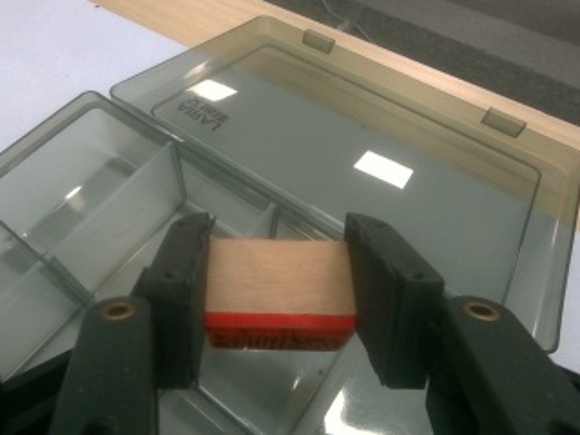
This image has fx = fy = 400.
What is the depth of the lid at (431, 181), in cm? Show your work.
True size ≈ 22.7 cm
Edges: (184, 53), (570, 253)
Apparent size = √((570 − 184)² + (253 − 53)²) = 435 px
Distance from the camera = focal length × true size ÷ apparent size = 400 × 22.7 ÷ 435 = 20.9 cm
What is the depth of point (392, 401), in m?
0.147
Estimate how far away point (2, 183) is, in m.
0.148
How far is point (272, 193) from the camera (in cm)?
14.8
